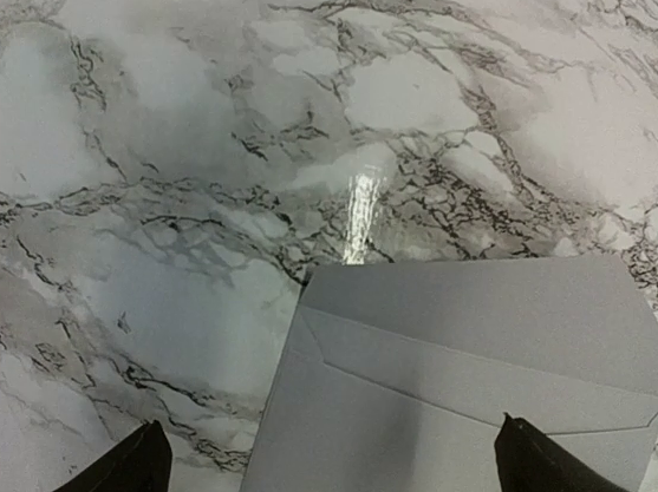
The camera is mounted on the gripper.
What side-to-side motion aligns the claw with the envelope seen at (408, 359)? right 28 mm
distance from camera to the envelope seen at (408, 359)? 143 mm
